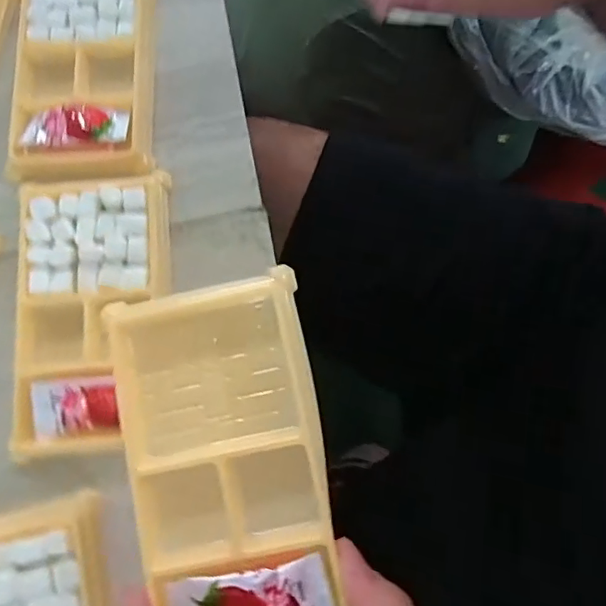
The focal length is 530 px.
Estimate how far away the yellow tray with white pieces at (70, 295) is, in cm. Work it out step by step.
Endpoints: (97, 179), (86, 452)
Real size ≈ 13.5 cm
Size in the image = √((97 - 86)² + (452 - 179)²) = 273 px
Distance from the camera = focal length × real size / size in the image = 530 × 13.5 / 273 = 26.2 cm
